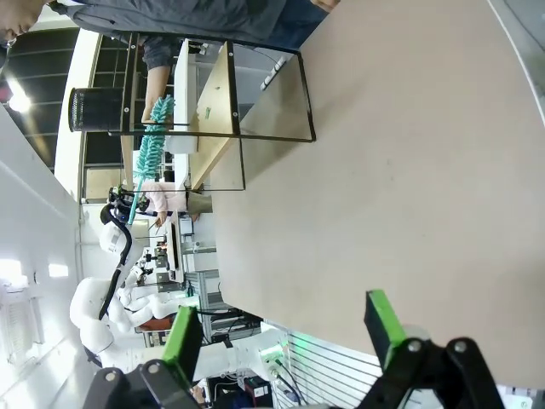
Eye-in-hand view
Q1. In this picture, how far from the camera is the spot at (x=49, y=232)?
A1. 3390 millimeters

Q2. What distance separates the shelf at (x=218, y=95) from the camera?
A2. 561 millimeters

Q3. Which one is more in the foreground, the spot at (x=498, y=308) or the spot at (x=220, y=251)?
A3. The spot at (x=498, y=308)

Q4. please estimate depth for the spot at (x=291, y=152)
A4. 646 millimeters

